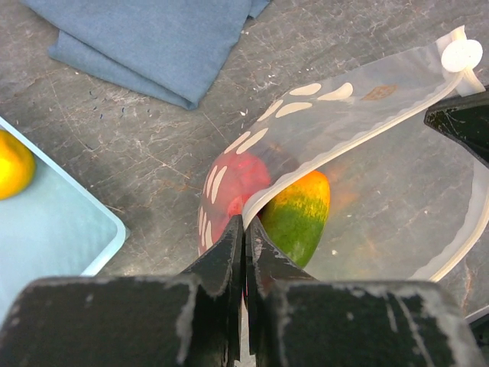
Query: To back off from the yellow fruit located at (x=17, y=164), should the gripper head right or left in the camera's view?
Result: Right.
Query: Laying a cloth over one half of the frame, right or left, which half leaves the part of the light-blue basket located at (x=58, y=231) covered?
Result: Left.
